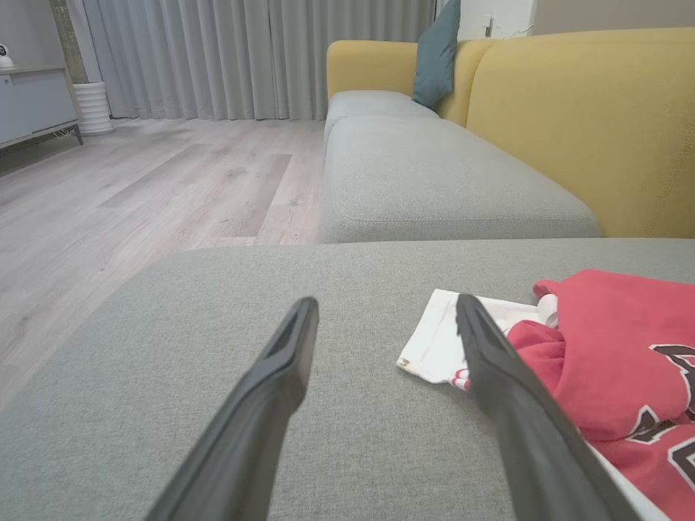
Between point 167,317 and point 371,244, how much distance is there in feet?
0.837

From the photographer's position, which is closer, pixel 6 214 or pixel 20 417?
pixel 20 417

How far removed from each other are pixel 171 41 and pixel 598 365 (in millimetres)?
4125

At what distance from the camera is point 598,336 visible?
209mm

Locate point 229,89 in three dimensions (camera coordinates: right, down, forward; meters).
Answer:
(-1.110, -1.628, 3.530)

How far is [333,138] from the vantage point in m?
1.298

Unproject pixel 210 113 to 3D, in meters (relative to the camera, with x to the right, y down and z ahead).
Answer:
(-1.329, -1.436, 3.634)

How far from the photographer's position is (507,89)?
1.183m

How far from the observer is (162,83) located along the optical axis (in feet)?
11.527

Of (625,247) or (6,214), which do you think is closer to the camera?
(625,247)

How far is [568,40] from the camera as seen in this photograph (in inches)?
35.05

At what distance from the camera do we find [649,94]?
0.596 metres

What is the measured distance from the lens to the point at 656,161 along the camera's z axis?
0.584 meters

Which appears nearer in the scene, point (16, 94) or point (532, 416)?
point (532, 416)

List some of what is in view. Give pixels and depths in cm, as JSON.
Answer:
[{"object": "garment", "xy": [659, 375], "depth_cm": 18.2}]

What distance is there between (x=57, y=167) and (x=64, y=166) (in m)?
0.034

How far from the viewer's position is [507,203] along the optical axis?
0.669m

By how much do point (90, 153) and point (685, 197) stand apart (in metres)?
2.994
